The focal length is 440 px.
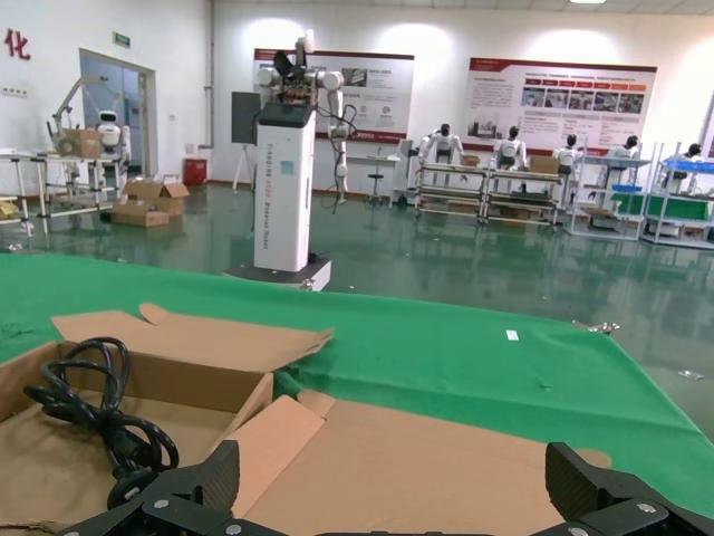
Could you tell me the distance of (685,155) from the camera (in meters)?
5.759

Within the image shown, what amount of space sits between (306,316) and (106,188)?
17.062 ft

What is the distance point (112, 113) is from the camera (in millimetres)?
4937

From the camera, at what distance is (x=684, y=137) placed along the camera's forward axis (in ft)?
20.008

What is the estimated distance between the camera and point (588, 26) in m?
6.006

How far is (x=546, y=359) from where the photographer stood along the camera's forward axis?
2.032ft

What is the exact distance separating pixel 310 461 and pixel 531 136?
22.718 feet

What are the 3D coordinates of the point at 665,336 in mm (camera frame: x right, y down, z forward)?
(1990, 429, 2812)

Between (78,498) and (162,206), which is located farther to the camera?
(162,206)

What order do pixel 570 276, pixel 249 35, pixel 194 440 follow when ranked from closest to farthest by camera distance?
pixel 194 440 < pixel 570 276 < pixel 249 35

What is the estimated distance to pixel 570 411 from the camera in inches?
19.63

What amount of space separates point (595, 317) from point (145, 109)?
20.234 feet

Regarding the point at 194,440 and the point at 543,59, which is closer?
the point at 194,440

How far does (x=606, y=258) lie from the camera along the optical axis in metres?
4.635

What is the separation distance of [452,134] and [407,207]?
1.290 metres

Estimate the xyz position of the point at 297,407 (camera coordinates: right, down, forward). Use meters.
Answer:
(-0.060, 0.132, 0.422)

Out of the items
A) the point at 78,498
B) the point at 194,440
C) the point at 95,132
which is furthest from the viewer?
the point at 95,132

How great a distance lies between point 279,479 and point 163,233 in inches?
177.83

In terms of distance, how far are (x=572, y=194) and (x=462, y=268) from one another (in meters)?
3.082

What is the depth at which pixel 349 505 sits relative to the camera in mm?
332

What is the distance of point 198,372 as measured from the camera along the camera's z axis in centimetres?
45.0

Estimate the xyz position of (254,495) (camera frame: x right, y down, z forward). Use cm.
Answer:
(-7.5, 16.1, 31.2)

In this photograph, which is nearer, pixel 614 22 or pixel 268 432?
pixel 268 432
